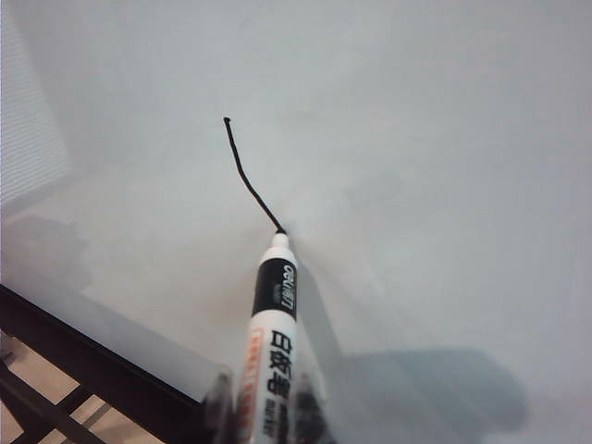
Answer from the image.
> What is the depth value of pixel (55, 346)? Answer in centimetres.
46.0
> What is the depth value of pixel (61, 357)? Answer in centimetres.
44.7
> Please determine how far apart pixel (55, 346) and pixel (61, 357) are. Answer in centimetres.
2.1
